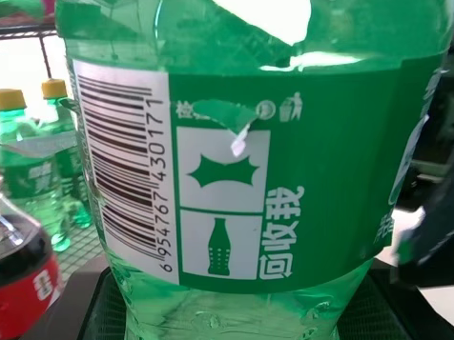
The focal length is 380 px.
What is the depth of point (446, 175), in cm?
6.1
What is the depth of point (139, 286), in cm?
6.9
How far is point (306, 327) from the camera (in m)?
0.068
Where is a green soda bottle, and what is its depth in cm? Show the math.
Location: (56, 123)
Opposite edges: (47, 80), (80, 226)
Apparent size = √((80 − 47)² + (226 − 80)²) = 150 px
Physical size ≈ 15.9 cm
Depth = focal length × physical size / apparent size = 380 × 15.9 / 150 = 40.3 cm
